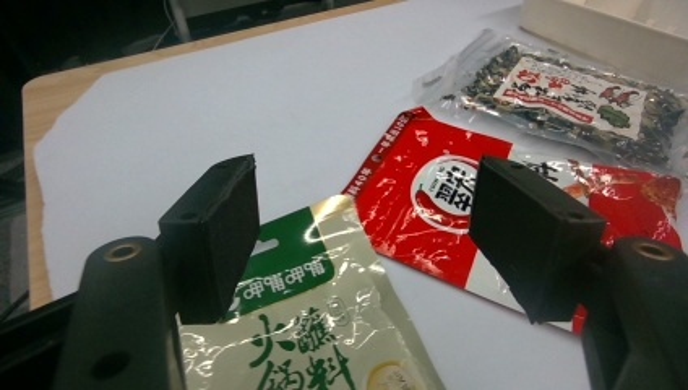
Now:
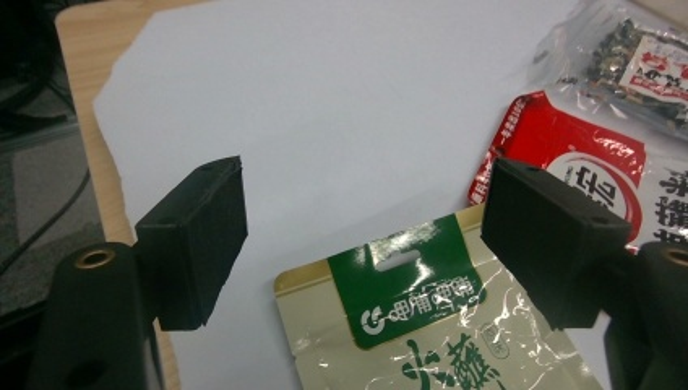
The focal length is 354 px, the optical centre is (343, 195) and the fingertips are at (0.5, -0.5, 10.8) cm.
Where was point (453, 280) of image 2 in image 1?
[307, 263]
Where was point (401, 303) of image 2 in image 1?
[257, 283]
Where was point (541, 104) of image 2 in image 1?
[422, 118]
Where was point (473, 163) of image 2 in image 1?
[353, 170]
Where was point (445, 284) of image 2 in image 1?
[299, 266]
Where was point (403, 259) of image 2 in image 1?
[263, 247]
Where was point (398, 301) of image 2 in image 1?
[254, 282]
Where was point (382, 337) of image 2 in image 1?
[236, 312]
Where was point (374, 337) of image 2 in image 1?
[229, 313]
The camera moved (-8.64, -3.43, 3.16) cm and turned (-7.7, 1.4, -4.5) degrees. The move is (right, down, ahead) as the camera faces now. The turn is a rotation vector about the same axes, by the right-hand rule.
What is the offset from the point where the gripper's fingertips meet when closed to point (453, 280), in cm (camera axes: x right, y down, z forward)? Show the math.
Match in image 1: (307, 263)
Lens distortion: small
With the camera's turn undone = (307, 263) rotated by (7.7, -1.4, 4.5) degrees = (296, 211)
Disparity in x = 296 - 453 = -157 px
Pixels from centre = 296 - 343 = -47 px
Depth = (focal length × move right - pixels from centre × move ahead) / disparity = (354 × (-8.64) - (-47) × 3.16) / (-157) = (-3058.56 - (-148.52)) / (-157) = -2910.04 / (-157) = 18.5 cm
Right of the camera = (x - centre x) × depth / focal length = (453 - 343) × 18.5 / 354 = 5.7 cm
Down from the camera = (y - centre y) × depth / focal length = (280 - 195) × 18.5 / 354 = 4.4 cm
From the fingertips = (right, down, depth) - fingertips = (5.7, 4.4, 18.5) - (0.5, -0.5, 10.8) = (5.2, 4.9, 7.7) cm
Between the fingers? no
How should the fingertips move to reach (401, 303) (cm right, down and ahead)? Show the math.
Match in image 1: (257, 283)
Lens distortion: small
With the camera's turn undone = (257, 283) rotated by (7.7, -1.4, 4.5) degrees = (245, 227)
Disparity in x = 245 - 401 = -156 px
Pixels from centre = 245 - 343 = -98 px
Depth = (focal length × move right - pixels from centre × move ahead) / disparity = (354 × (-8.64) - (-98) × 3.16) / (-156) = (-3058.56 - (-309.68)) / (-156) = -2748.88 / (-156) = 17.6 cm
Right of the camera = (x - centre x) × depth / focal length = (401 - 343) × 17.6 / 354 = 2.9 cm
Down from the camera = (y - centre y) × depth / focal length = (303 - 195) × 17.6 / 354 = 5.4 cm
From the fingertips = (right, down, depth) - fingertips = (2.9, 5.4, 17.6) - (0.5, -0.5, 10.8) = (2.4, 5.9, 6.8) cm
Between the fingers? no
